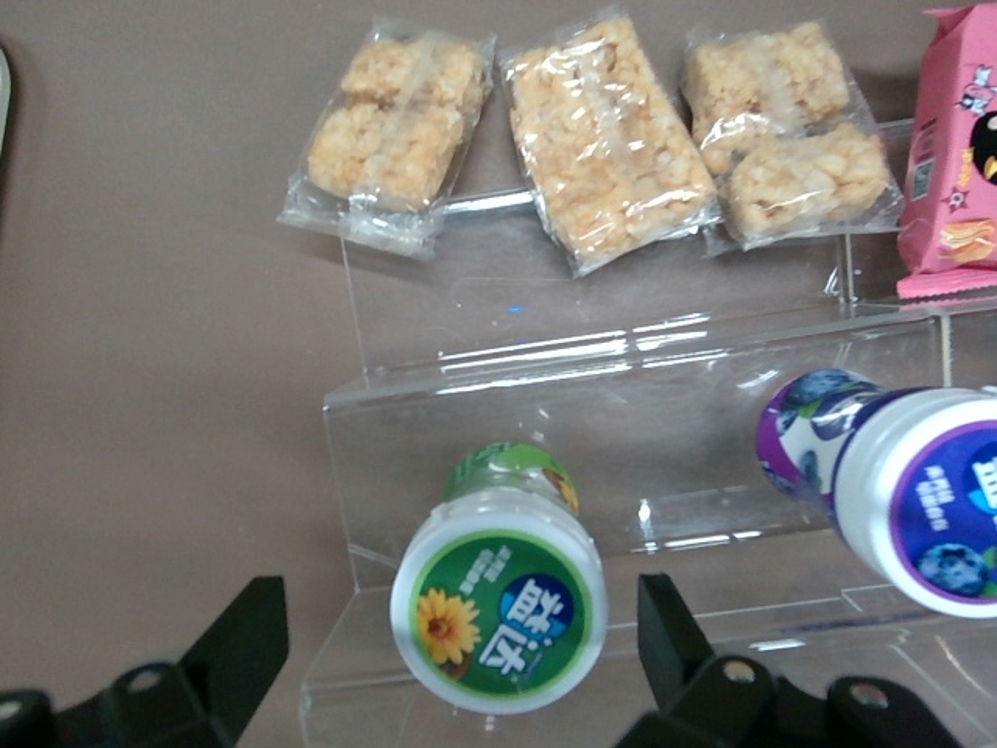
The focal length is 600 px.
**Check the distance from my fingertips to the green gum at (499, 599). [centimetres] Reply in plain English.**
The gap between the jaw tips and the green gum at (499, 599) is about 1.1 centimetres.

